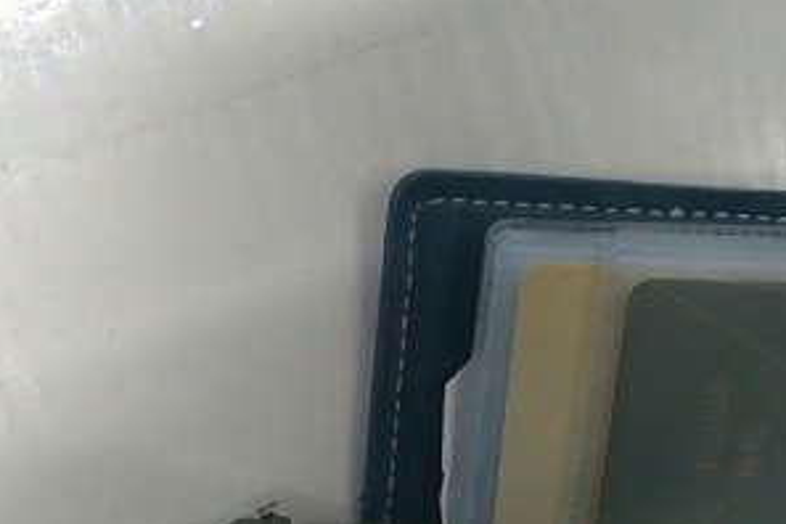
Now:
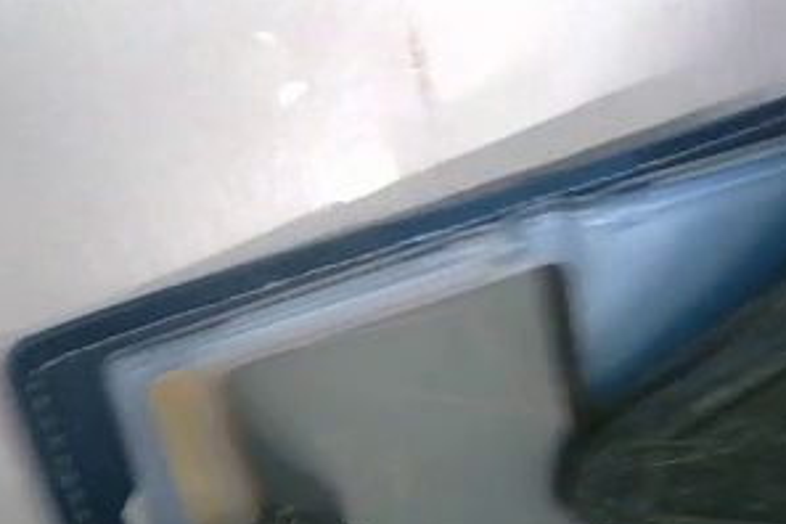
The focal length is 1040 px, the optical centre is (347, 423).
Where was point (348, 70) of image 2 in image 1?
out of view
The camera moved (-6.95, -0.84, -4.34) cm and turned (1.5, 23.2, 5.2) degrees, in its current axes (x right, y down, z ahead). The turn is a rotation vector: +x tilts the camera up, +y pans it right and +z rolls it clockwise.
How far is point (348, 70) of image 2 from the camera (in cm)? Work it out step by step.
In image 1: out of view, so can't triangulate
Depth by eye: about 14.9 cm
